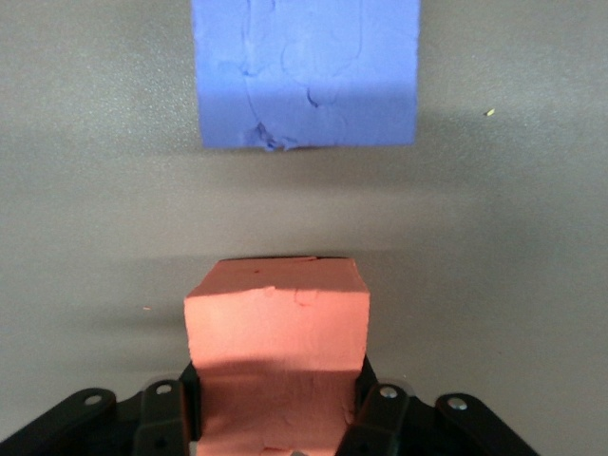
Question: Let me know whether pixel [71, 285] is farther from the camera than 30 cm. True or false?
Answer: False.

Question: please estimate depth for pixel [190, 15]
A rough figure will do. Reply in plain English.
Answer: In camera coordinates, pixel [190, 15] has a depth of 15 cm.

Question: what is distance of pixel [465, 398] to the camera
A rough figure will do. Reply in plain English.
Answer: In camera coordinates, pixel [465, 398] has a depth of 11 cm.

Question: Checking: how far is pixel [350, 336] from my camera right now? A rough figure will do. Reply in plain English.
Answer: Measured from the camera, pixel [350, 336] is 12 cm away.

Question: How far does the camera sit from pixel [294, 291]? A rough figure will do. Reply in plain English.
Answer: Pixel [294, 291] lies at roughly 12 cm from the camera.

